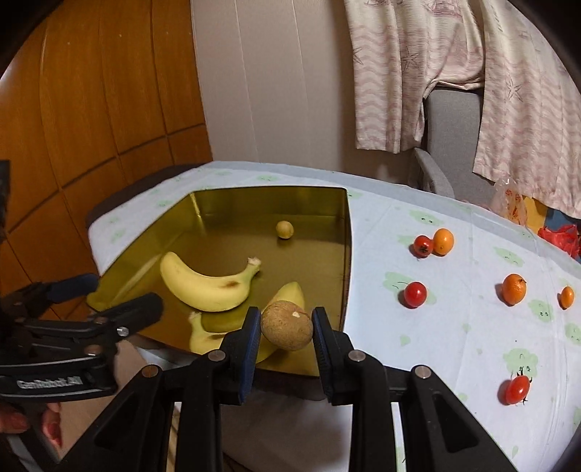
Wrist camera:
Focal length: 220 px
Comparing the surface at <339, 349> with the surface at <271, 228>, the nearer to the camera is the surface at <339, 349>.
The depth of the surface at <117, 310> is 8.9cm.
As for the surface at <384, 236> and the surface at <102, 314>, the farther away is the surface at <384, 236>.
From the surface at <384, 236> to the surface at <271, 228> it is 17.3cm.
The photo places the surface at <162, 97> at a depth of 101.2cm.
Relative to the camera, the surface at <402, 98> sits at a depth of 73.9cm.
